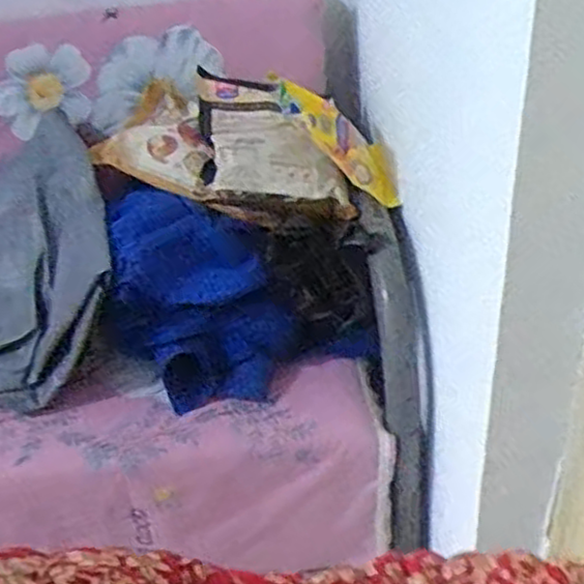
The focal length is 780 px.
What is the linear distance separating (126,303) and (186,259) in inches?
4.01

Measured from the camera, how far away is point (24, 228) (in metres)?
1.226

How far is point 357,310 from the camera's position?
3.591ft

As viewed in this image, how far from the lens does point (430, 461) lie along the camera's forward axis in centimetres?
108.3

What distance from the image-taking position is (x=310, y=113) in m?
1.132

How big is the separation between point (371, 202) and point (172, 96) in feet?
1.328

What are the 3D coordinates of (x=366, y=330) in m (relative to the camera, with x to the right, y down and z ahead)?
(0.103, 0.054, 1.102)

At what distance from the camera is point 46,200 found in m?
1.231

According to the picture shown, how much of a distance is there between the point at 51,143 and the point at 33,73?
115 millimetres

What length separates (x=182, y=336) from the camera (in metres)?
1.090

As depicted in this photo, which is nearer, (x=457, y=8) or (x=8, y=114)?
(x=8, y=114)

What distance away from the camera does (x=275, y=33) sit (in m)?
1.199

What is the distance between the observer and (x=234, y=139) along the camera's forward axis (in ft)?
3.868

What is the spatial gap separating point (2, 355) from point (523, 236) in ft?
2.496

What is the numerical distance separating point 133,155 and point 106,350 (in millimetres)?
312

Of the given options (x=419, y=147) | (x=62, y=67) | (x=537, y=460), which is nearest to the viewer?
(x=537, y=460)

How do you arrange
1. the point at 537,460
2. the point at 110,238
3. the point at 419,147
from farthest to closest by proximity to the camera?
the point at 419,147, the point at 110,238, the point at 537,460

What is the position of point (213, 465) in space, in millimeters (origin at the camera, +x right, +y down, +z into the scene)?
(-107, 236, 1064)

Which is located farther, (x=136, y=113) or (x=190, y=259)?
(x=136, y=113)

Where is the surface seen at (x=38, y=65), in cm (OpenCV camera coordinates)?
(-40.1, -35.8, 121.8)

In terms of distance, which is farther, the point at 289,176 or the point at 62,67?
the point at 62,67

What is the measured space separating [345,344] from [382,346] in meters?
0.053

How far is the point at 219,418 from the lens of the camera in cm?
107.8
